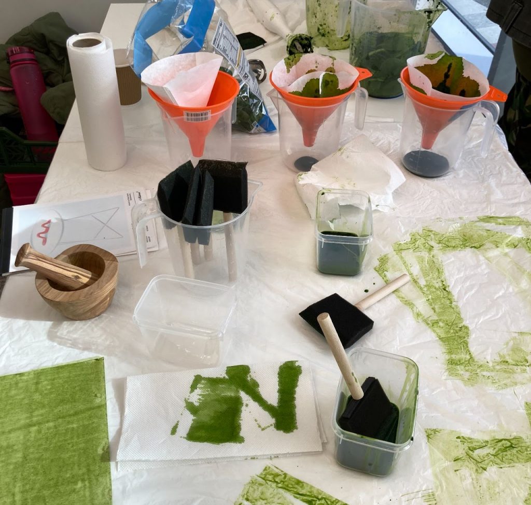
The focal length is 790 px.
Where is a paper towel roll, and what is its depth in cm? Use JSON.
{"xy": [98, 99], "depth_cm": 118.8}
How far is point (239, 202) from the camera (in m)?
1.02
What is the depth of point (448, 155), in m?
1.26
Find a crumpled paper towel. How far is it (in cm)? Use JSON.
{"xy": [193, 393], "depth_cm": 93.7}
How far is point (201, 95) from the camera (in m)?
1.16
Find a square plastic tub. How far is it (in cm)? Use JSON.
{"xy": [396, 392], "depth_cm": 91.2}
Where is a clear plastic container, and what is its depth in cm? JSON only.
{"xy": [200, 241], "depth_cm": 101.9}
